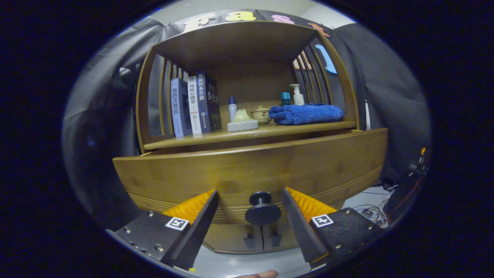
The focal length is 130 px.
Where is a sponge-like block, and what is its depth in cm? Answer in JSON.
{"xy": [249, 124], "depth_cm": 27.9}
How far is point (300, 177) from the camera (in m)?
0.151
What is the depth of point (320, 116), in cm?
26.3
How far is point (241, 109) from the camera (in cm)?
30.7
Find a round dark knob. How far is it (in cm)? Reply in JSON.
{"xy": [263, 213], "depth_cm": 11.8}
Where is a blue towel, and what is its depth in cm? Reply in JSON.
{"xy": [288, 115], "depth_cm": 27.8}
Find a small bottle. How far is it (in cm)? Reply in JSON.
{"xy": [232, 103], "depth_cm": 46.1}
